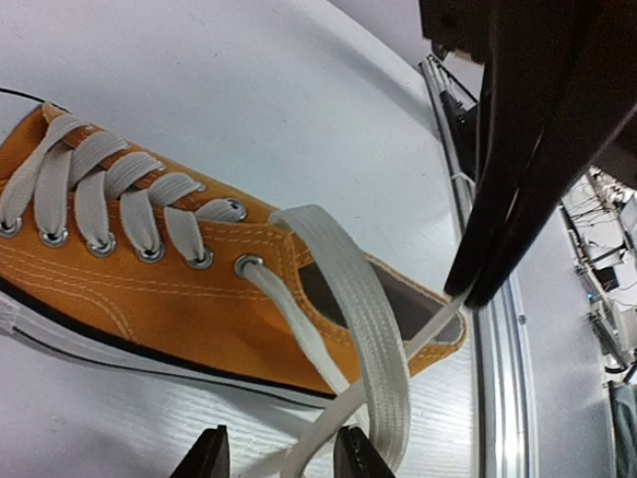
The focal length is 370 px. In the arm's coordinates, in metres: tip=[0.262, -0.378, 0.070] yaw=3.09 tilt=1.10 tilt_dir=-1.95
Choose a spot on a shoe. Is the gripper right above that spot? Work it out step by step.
Shoe: pixel (132, 281)
Going straight down, the gripper lands at: (205, 445)
Error right in the image ≈ -0.045 m
Error up in the image ≈ 0.048 m
Image right, in the arm's axes = (cos(yaw), sin(yaw)) = (cos(3.09), sin(3.09)) = (-0.999, 0.052)
Image up, in the arm's axes = (-sin(yaw), cos(yaw)) = (-0.052, -0.999)
Move = error right × image right + error up × image up = -0.045 × (-0.999, 0.052) + 0.048 × (-0.052, -0.999) = (0.042, -0.050) m
Target = tip + move = (0.262, -0.378) + (0.042, -0.050) = (0.304, -0.428) m
Length of the move = √(0.042² + (-0.050)²) = 0.065 m
Lined up (within 0.02 m)? 0.065 ≥ 0.02, so no
